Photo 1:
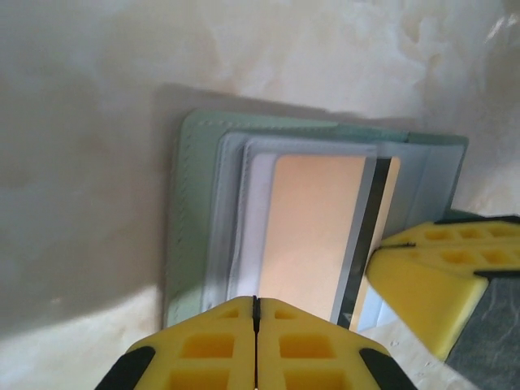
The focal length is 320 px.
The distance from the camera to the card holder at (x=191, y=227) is 0.092 m.
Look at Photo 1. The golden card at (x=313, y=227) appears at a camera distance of 0.114 m.
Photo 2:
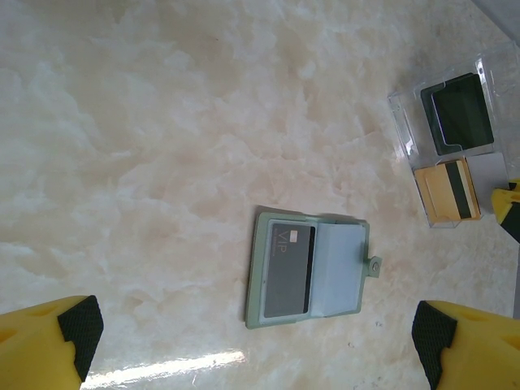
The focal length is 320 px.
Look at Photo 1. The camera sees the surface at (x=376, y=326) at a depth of 0.169 m.
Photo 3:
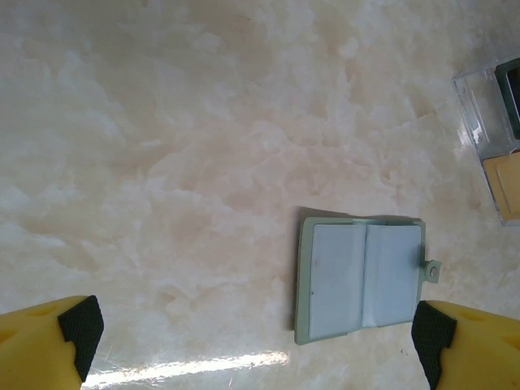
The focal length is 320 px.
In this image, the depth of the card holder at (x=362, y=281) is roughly 0.288 m.
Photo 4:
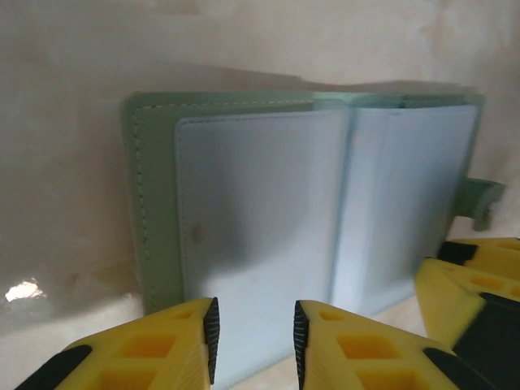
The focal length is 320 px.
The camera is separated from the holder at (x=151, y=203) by 0.085 m.
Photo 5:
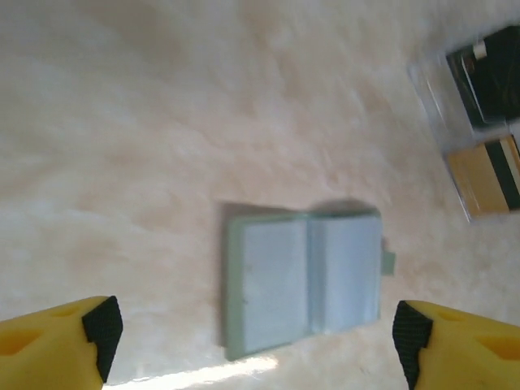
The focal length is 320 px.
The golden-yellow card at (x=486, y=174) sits 0.319 m from the camera.
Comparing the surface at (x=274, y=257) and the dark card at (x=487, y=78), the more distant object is the dark card at (x=487, y=78).
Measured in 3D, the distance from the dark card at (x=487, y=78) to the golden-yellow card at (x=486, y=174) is 0.094 m.
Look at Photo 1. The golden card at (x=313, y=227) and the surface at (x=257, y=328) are 0.050 m apart.
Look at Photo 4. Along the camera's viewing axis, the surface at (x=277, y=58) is 0.095 m out.
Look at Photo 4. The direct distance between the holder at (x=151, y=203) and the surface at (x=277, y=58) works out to 0.056 m.
